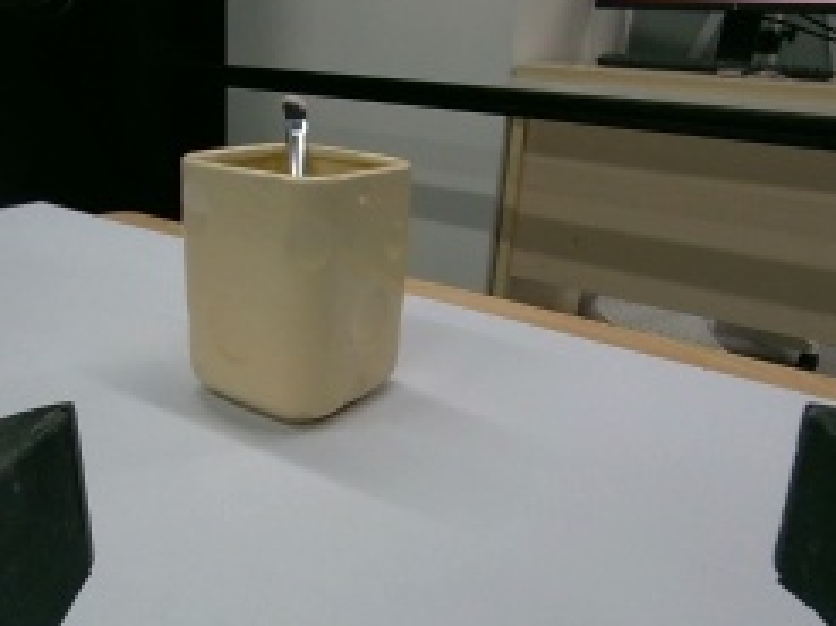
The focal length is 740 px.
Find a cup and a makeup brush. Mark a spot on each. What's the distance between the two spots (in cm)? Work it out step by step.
Cup: pixel (293, 239), depth ~ 28.8 cm
Makeup brush: pixel (293, 107), depth ~ 36.0 cm
Difference across the image ~ 7.9 cm
Depth difference = 36.0 - 28.8 = 7.2 cm
Total distance = sqrt(difference across the image**2 + depth difference**2) = sqrt(7.9**2 + 7.2**2) = 10.7 cm
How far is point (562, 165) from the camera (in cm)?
145.3
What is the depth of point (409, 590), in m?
0.237
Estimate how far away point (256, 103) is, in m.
1.791
